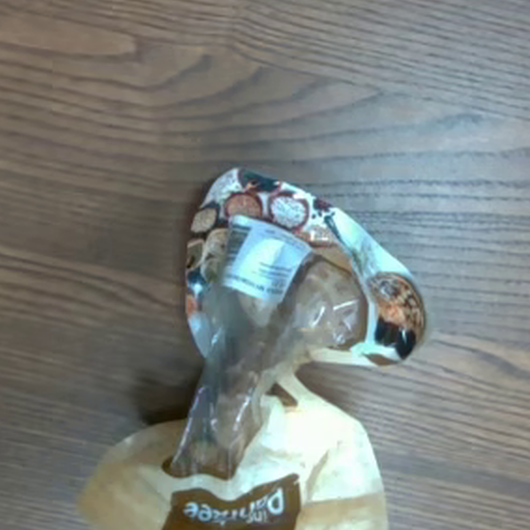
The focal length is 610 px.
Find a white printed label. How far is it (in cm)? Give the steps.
Position in the image: (265, 253)
Opposite edges: (253, 296), (273, 226)
Size in the image = sqrt((273 - 253)^2 + (296 - 226)^2) = 73 px
Actual size ≈ 3.6 cm
Distance from the camera = focal length * actual size / size in the image = 610 * 3.6 / 73 = 30.1 cm
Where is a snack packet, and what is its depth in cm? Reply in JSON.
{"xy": [231, 497], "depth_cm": 28.9}
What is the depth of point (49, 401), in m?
0.335
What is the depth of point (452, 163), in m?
0.327
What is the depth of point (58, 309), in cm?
33.1
